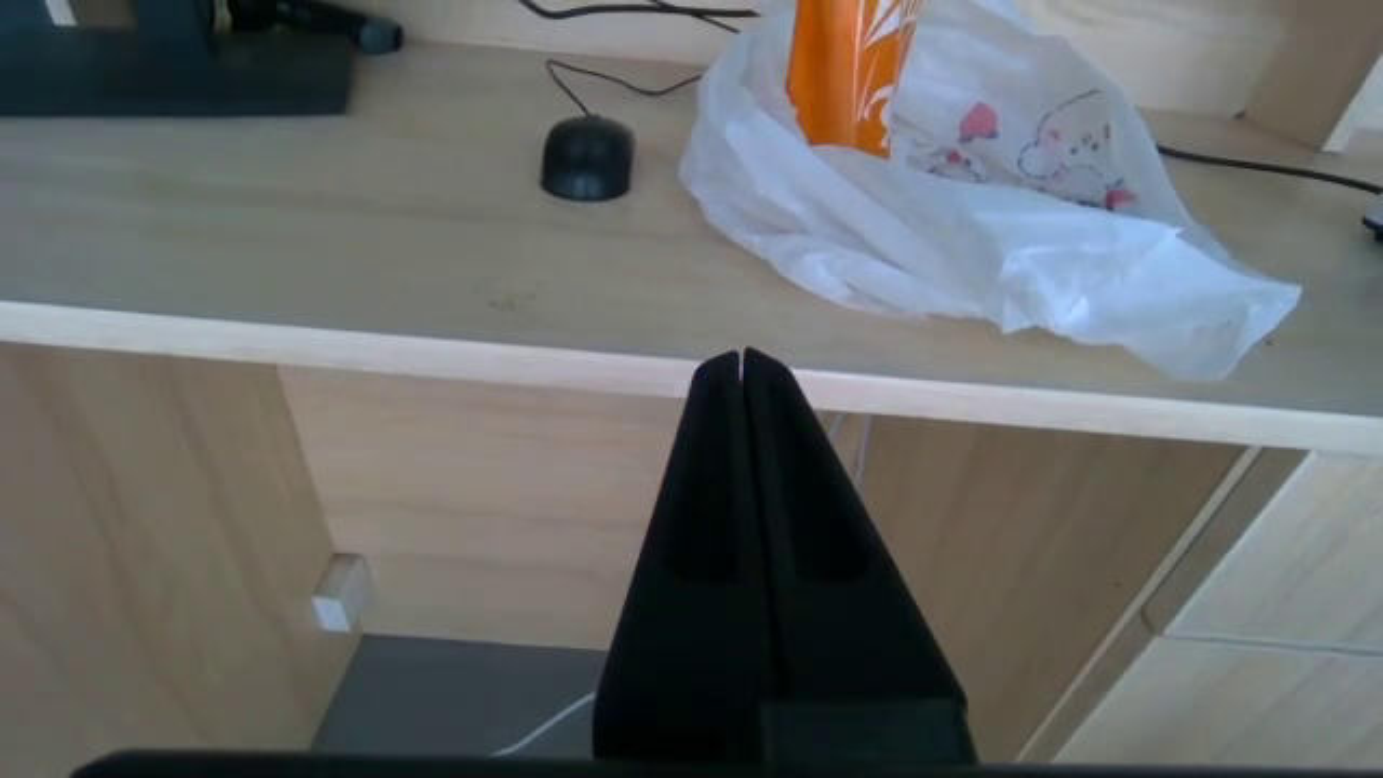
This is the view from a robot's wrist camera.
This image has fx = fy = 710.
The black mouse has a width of 4.8 cm.
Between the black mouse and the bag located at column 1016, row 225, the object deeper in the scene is the black mouse.
